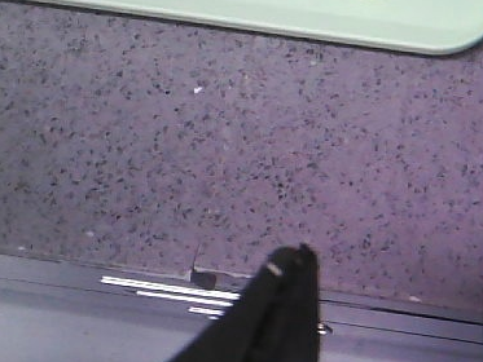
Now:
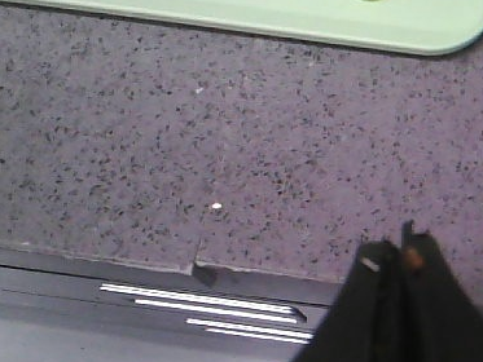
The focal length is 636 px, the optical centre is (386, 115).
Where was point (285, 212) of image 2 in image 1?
[286, 217]
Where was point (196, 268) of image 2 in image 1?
[194, 273]
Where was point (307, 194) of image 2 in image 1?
[308, 198]
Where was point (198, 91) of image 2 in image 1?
[197, 90]
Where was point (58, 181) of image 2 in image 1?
[54, 184]
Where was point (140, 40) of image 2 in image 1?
[137, 37]
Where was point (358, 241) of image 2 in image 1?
[360, 246]
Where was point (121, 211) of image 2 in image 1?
[118, 215]
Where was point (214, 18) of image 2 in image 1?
[213, 15]
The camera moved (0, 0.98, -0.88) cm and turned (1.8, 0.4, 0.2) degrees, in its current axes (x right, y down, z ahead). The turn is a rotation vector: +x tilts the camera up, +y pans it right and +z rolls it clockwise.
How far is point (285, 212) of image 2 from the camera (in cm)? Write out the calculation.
In image 1: (286, 217)
Lens distortion: small
Without the rotation = (286, 217) rotated by (-1.8, -0.4, -0.2) degrees = (281, 238)
Parallax in y = 238 − 212 = 26 px
Pixels from centre = 238 − 115 = 123 px
Depth = (focal length × move down − pixels from centre × move ahead) / parallax = (636 × 0.98 − 123 × (-0.88)) / 26 = (623.28 − (-108.24)) / 26 = 731.52 / 26 = 28.1 cm
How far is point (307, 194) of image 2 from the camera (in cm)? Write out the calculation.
In image 1: (308, 198)
Lens distortion: small
Without the rotation = (308, 198) rotated by (-1.8, -0.4, -0.2) degrees = (303, 219)
Parallax in y = 219 − 194 = 25 px
Pixels from centre = 219 − 115 = 104 px
Depth = (focal length × move down − pixels from centre × move ahead) / parallax = (636 × 0.98 − 104 × (-0.88)) / 25 = (623.28 − (-91.52)) / 25 = 714.8 / 25 = 28.6 cm
